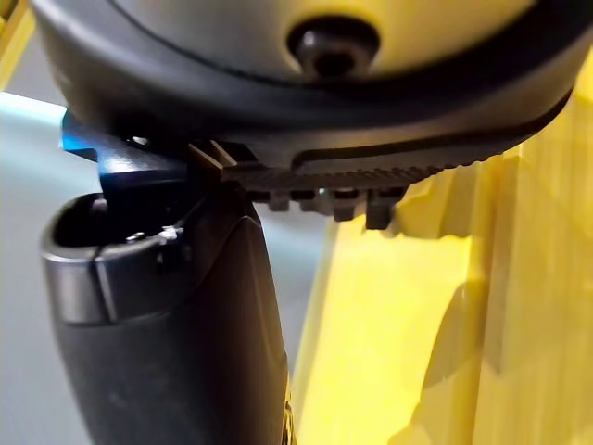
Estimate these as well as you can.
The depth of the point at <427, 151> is six centimetres.
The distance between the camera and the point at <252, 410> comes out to six centimetres.
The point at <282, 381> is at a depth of eight centimetres.
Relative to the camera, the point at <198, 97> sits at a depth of five centimetres.
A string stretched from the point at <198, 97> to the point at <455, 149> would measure six centimetres.
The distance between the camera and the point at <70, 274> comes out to four centimetres.
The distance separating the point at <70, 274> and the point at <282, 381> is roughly six centimetres.
